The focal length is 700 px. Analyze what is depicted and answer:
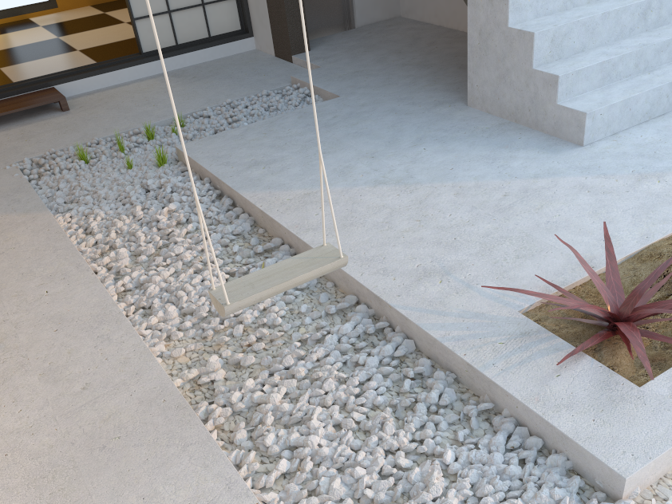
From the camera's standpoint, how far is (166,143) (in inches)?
185

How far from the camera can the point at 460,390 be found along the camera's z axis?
239 centimetres

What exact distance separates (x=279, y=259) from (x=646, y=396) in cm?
173

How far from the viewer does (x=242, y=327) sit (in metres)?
2.82

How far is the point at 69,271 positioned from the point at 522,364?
2.13 m

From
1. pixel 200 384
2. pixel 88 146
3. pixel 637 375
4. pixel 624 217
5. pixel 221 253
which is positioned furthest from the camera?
pixel 88 146

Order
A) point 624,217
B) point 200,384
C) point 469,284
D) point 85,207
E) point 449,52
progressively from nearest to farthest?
point 200,384 < point 469,284 < point 624,217 < point 85,207 < point 449,52

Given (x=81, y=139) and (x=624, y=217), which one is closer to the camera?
(x=624, y=217)

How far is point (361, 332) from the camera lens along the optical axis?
8.89ft

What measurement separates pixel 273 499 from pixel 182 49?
488cm

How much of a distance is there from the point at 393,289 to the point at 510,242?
59 centimetres

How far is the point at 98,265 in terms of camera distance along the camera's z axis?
343cm

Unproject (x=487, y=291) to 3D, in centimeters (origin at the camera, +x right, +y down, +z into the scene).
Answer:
(58, 15, 270)

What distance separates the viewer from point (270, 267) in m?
2.38

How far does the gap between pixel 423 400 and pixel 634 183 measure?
5.65ft

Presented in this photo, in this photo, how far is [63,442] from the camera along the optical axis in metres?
2.31

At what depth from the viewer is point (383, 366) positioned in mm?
2552

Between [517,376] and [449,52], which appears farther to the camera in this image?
[449,52]

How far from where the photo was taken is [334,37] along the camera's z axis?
6.30m

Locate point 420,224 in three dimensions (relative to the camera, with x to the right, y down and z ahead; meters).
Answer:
(0.38, -0.12, 3.22)

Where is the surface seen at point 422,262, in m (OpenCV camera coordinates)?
(0.36, 0.05, 2.93)

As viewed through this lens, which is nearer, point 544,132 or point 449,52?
point 544,132

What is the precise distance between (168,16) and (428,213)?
12.2 feet
